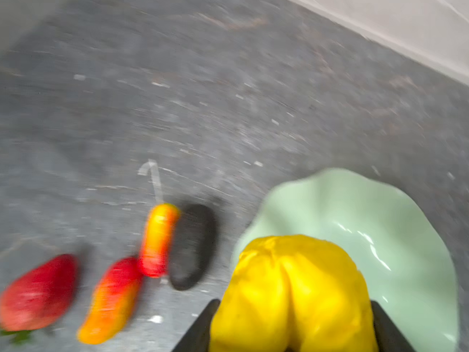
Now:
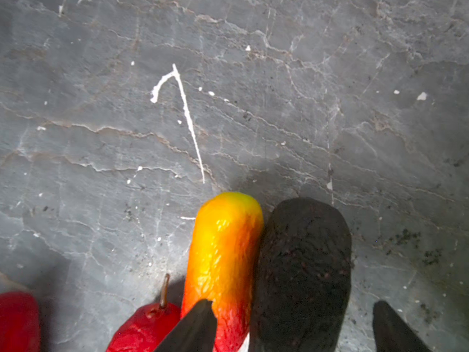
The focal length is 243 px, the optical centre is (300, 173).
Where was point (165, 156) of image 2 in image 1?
[143, 197]
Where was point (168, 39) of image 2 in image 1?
[150, 149]
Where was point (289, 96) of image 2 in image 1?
[199, 167]
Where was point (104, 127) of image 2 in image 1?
[118, 186]
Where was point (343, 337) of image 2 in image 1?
[220, 273]
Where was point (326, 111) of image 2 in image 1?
[215, 172]
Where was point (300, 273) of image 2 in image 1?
[186, 226]
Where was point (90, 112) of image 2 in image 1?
[112, 181]
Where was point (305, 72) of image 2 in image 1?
[206, 157]
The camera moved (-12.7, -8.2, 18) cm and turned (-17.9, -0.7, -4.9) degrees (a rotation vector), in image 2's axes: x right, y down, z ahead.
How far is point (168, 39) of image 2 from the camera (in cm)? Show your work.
Same point in image 1: (150, 149)
Lens distortion: small, but non-square pixels can throw off triangulation
Depth by eye ≈ 14.5 cm
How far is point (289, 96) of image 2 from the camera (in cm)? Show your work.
Same point in image 1: (199, 167)
Lens distortion: small, but non-square pixels can throw off triangulation
Depth by eye ≈ 14.7 cm
